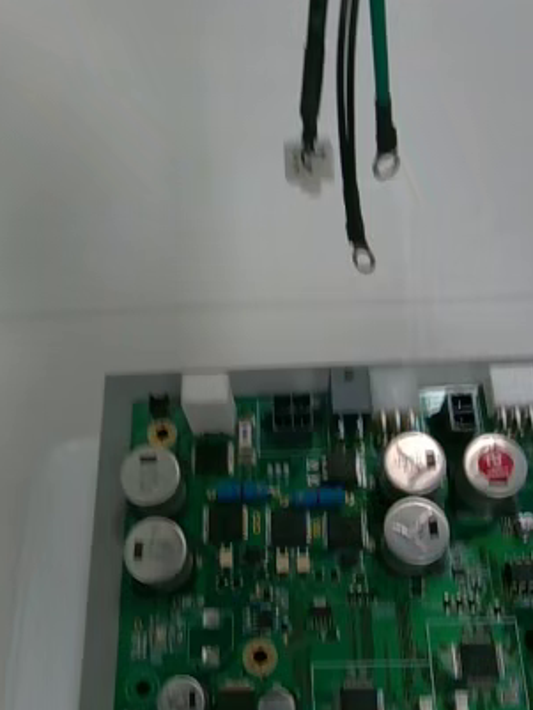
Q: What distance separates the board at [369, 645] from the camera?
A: Around 18.6 cm.
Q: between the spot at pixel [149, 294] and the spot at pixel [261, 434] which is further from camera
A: The spot at pixel [149, 294].
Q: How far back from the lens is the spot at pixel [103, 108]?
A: Around 51.1 cm.
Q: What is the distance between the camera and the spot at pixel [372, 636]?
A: Around 18.7 cm.
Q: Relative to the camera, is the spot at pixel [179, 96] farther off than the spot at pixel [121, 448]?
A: Yes.
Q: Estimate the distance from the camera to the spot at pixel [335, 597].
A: Around 19.3 cm.
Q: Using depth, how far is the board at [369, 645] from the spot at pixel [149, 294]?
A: Around 28.3 cm.
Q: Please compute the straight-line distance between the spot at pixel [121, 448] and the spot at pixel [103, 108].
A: Around 36.6 cm.
